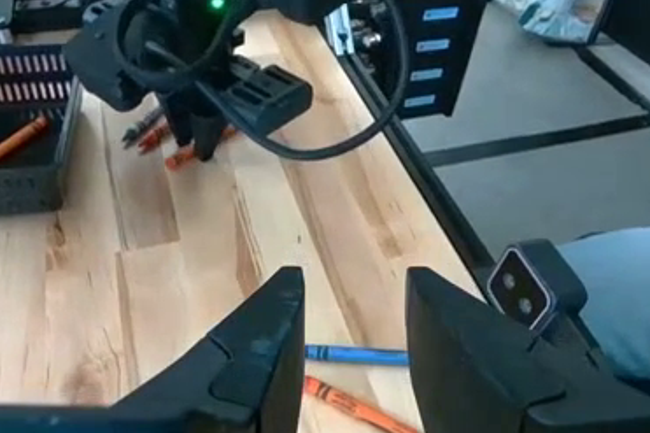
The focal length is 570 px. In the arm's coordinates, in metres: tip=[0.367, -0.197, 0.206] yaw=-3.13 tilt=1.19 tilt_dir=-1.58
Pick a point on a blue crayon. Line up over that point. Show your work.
Blue crayon: at (356, 354)
Where the gripper would land: below the picture
Gap right in the picture ≈ 0.026 m
Gap up in the picture ≈ 0.117 m
Picture right, in the arm's axes = (cos(yaw), sin(yaw)) = (cos(-3.13), sin(-3.13)) = (-1.000, -0.012)
Picture up, in the arm's axes = (-sin(yaw), cos(yaw)) = (0.012, -1.000)
Move = gap right × picture right + gap up × picture up = 0.026 × (-1.000, -0.012) + 0.117 × (0.012, -1.000) = (-0.025, -0.117) m
New position = tip + move = (0.367, -0.197) + (-0.025, -0.117) = (0.342, -0.314) m
Length of the move = √((-0.025)² + (-0.117)²) = 0.120 m
Lined up already (within 0.02 m)? 0.120 ≥ 0.02, so no
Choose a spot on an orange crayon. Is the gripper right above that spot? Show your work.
Orange crayon: at (368, 414)
Where the gripper would land: below the picture
Gap right in the picture ≈ 0.032 m
Gap up in the picture ≈ 0.083 m
Picture right, in the arm's axes = (cos(yaw), sin(yaw)) = (cos(-3.13), sin(-3.13)) = (-1.000, -0.012)
Picture up, in the arm's axes = (-sin(yaw), cos(yaw)) = (0.012, -1.000)
Move = gap right × picture right + gap up × picture up = 0.032 × (-1.000, -0.012) + 0.083 × (0.012, -1.000) = (-0.031, -0.083) m
New position = tip + move = (0.367, -0.197) + (-0.031, -0.083) = (0.336, -0.280) m
Length of the move = √((-0.031)² + (-0.083)²) = 0.089 m
Lined up (within 0.02 m)? 0.089 ≥ 0.02, so no
